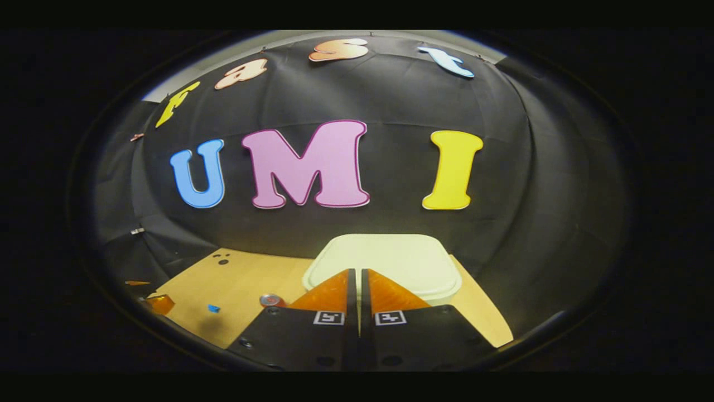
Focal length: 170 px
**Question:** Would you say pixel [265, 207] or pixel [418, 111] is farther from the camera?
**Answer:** pixel [265, 207]

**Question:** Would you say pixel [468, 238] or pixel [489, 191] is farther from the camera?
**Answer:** pixel [468, 238]

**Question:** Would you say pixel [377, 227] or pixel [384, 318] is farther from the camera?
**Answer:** pixel [377, 227]

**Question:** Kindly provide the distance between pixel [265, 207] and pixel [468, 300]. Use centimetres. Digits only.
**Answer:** 75.6

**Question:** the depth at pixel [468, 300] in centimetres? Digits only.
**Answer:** 36.6

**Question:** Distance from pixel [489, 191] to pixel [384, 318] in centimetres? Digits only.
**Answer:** 59.9

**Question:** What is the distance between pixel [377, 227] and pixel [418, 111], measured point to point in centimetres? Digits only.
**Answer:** 42.3

